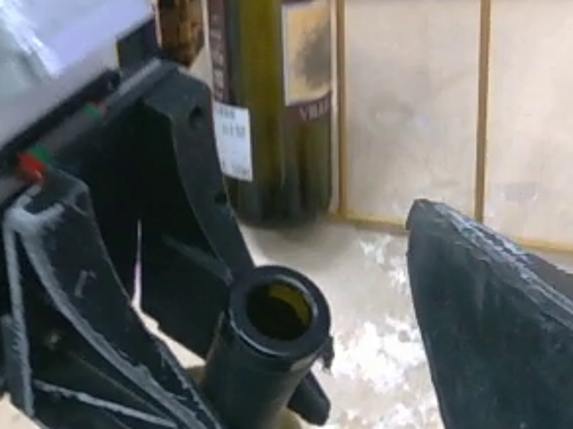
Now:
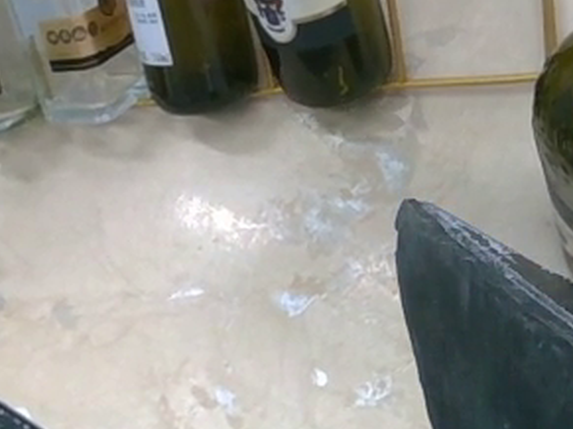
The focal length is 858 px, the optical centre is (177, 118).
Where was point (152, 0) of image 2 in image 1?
[243, 114]
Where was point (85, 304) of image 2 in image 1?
hidden
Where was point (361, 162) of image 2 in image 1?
hidden
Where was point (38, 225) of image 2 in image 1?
hidden
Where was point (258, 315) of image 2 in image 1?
out of view
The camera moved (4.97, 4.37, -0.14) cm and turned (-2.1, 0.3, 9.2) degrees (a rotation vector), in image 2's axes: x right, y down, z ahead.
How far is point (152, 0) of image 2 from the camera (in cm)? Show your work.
Same point in image 1: (243, 114)
Lens distortion: small
Without the rotation = (243, 114) rotated by (2.1, -0.3, -9.2) degrees = (235, 73)
Shift in x = 235 - 152 = 83 px
Pixels from centre = 235 - 177 = 58 px
Depth = (focal length × move right - pixels from centre × move ahead) / shift = (858 × 4.97 - 58 × (-0.14)) / 83 = (4264.26 - (-8.12)) / 83 = 4272.38 / 83 = 51.5 cm
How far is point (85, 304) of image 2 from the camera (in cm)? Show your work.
Same point in image 1: hidden, so can't triangulate
Estimated depth ≈ 57.4 cm
